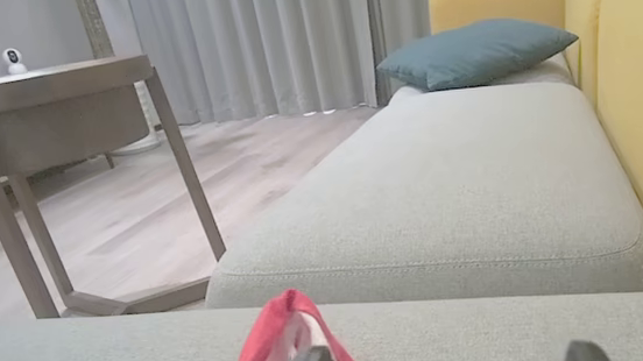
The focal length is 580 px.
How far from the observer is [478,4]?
279.3 centimetres

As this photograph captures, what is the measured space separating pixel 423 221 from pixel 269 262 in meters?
0.193

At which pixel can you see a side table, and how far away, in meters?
(33, 100), 1.136 meters

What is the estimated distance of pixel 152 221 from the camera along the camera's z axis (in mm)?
2287

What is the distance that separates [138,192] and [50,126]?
64.13 inches

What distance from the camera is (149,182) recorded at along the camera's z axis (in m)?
2.919

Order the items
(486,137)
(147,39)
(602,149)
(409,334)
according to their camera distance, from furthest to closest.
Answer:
(147,39), (486,137), (602,149), (409,334)

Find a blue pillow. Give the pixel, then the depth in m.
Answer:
(474, 49), 1.716 m

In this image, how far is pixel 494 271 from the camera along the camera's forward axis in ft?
1.986

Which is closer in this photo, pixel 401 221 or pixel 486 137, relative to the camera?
pixel 401 221

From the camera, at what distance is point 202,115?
14.467 feet

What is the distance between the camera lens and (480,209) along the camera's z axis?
693mm

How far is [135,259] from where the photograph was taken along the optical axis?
1.902 m

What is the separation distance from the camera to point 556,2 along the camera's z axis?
2.625m

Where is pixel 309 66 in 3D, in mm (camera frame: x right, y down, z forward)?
(-55, -710, 4056)

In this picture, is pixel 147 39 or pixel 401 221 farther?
pixel 147 39

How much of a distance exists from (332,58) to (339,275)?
11.211ft

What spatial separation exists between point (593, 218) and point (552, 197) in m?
0.068

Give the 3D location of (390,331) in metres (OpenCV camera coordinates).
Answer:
(0.049, 0.110, 0.417)
